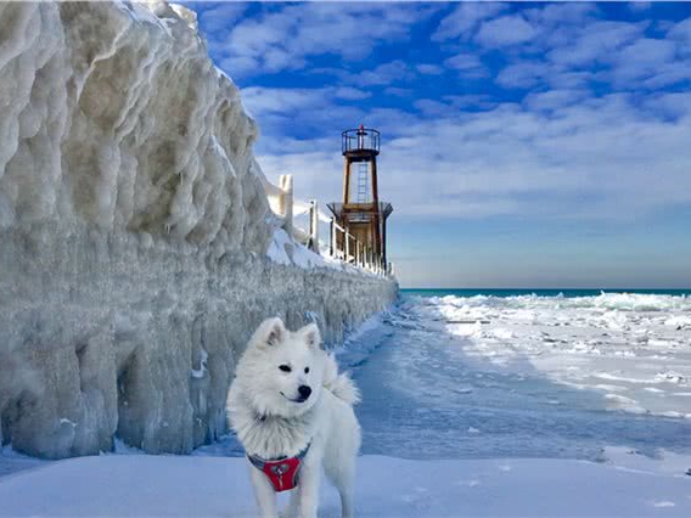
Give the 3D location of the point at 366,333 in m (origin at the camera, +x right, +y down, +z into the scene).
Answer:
(0.85, 3.01, 21.91)

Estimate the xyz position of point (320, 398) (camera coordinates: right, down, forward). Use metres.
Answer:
(-0.15, 0.85, 3.33)

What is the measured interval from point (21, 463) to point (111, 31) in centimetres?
357

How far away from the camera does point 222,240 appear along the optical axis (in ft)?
26.5

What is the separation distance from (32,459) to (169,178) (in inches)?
135

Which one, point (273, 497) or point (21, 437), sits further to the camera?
point (21, 437)

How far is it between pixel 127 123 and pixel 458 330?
21.0 m

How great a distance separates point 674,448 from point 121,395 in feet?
21.7

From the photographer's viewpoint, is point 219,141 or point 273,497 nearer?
point 273,497

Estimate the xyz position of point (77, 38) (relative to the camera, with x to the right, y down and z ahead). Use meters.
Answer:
(-2.29, -1.88, 4.61)

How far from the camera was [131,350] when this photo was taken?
18.8ft

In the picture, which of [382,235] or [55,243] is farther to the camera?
[382,235]

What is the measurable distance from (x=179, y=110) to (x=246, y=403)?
4.39 m

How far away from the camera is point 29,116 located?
13.4ft

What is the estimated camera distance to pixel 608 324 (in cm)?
2984

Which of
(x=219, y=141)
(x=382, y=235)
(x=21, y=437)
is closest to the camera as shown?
(x=21, y=437)

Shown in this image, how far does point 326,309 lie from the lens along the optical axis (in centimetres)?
1734

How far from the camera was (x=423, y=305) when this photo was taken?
49117mm

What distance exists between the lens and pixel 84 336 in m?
4.86

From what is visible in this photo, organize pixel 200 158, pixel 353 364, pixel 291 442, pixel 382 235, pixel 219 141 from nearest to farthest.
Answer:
pixel 291 442 → pixel 200 158 → pixel 219 141 → pixel 353 364 → pixel 382 235

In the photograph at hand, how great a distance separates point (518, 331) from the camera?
24.1 m

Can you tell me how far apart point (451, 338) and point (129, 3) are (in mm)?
18034

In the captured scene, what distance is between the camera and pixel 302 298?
14.0 meters
